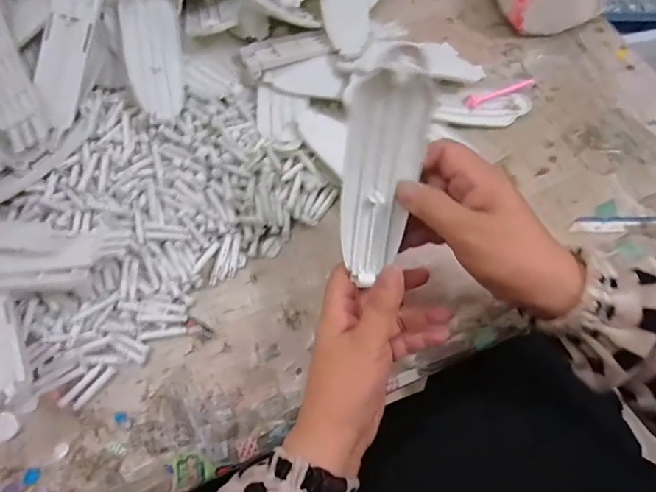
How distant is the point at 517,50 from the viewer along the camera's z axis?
1.693 ft

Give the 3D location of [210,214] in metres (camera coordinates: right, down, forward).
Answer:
(-0.104, -0.028, 0.380)

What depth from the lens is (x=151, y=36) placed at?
1.388ft

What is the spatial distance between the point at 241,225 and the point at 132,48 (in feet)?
0.655

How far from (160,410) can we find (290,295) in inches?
5.42

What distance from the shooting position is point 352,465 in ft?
0.884

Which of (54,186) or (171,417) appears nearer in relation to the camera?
(171,417)

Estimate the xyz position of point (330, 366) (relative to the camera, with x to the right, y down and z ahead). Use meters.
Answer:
(0.002, 0.076, 0.272)

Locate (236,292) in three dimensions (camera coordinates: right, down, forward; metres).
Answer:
(-0.081, 0.042, 0.382)

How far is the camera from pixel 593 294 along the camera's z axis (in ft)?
0.829

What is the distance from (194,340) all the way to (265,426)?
0.093 metres

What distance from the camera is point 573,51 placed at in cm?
52.3

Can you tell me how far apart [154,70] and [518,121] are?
14.80 inches

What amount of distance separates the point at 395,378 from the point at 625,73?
0.456 meters

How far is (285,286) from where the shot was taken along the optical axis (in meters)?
0.385

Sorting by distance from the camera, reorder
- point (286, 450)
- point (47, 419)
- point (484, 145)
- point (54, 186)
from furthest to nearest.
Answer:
point (484, 145) → point (54, 186) → point (47, 419) → point (286, 450)

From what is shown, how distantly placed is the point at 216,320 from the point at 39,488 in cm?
17.1

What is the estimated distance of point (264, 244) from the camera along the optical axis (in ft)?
1.301

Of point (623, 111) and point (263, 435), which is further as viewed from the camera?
point (623, 111)

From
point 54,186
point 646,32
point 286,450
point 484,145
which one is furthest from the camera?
point 646,32

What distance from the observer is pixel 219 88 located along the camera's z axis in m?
0.420

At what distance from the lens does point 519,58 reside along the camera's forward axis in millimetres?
511

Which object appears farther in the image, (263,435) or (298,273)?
(298,273)
